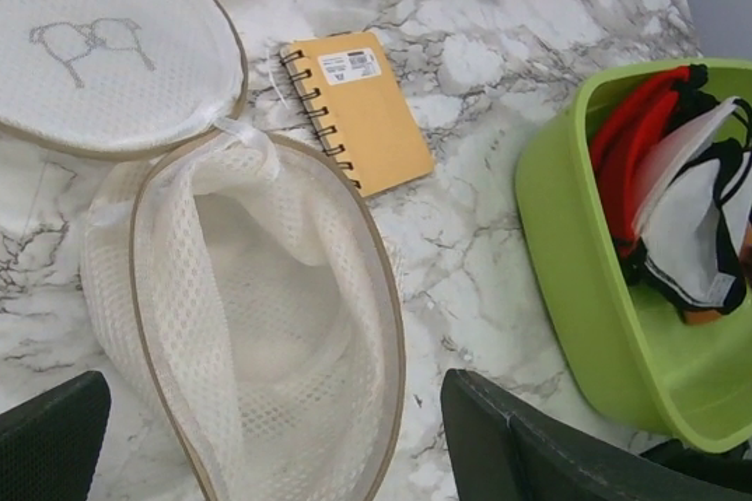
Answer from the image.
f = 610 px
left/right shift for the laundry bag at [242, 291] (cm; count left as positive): +2.5
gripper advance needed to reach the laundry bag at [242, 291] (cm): 14.1
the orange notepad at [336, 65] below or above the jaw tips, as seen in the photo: above
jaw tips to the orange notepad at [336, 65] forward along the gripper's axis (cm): 28.6
